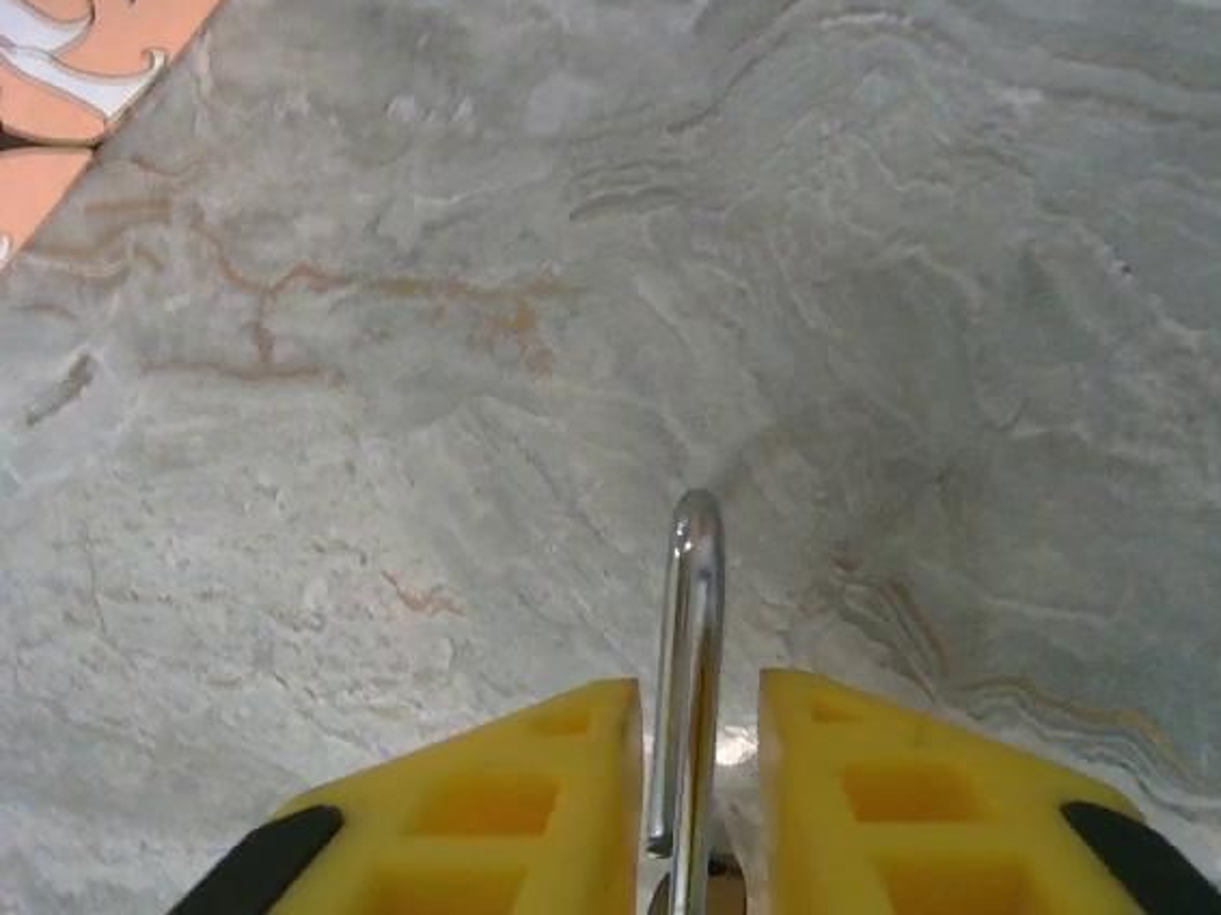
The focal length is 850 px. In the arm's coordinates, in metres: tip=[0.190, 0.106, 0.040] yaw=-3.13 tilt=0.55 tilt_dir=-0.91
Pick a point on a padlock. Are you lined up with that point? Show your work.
Padlock: pixel (693, 603)
Spot straight below the gripper: (769, 644)
Gap right in the picture ≈ -0.009 m
Gap up in the picture ≈ 0.007 m
Picture right, in the arm's axes = (cos(yaw), sin(yaw)) = (cos(-3.13), sin(-3.13)) = (-1.000, -0.012)
Picture up, in the arm's axes = (-sin(yaw), cos(yaw)) = (0.012, -1.000)
Move = gap right · picture right + gap up · picture up = -0.009 · (-1.000, -0.012) + 0.007 · (0.012, -1.000) = (0.009, -0.007) m
Goal = tip + move = (0.190, 0.106) + (0.009, -0.007) = (0.199, 0.099) m
Distance to move = √(0.009² + (-0.007)²) = 0.011 m
Lined up (within 0.02 m)? 0.011 < 0.02, so yes
